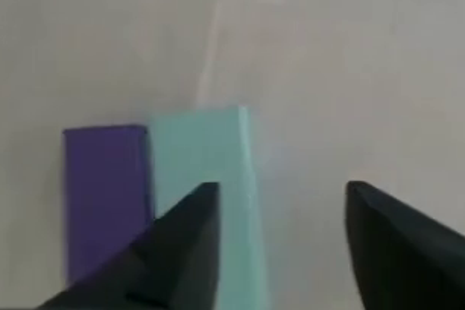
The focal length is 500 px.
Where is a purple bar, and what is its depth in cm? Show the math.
Position in the image: (105, 196)
Edge pixels: (64, 205), (150, 202)
Apparent size = sqrt((150 - 64)**2 + (205 - 202)**2) = 86 px
True size ~ 2.5 cm
Depth = focal length * true size / apparent size = 500 * 2.5 / 86 = 14.5 cm
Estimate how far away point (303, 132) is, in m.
0.16
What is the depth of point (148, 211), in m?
0.14
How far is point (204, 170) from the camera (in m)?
0.14
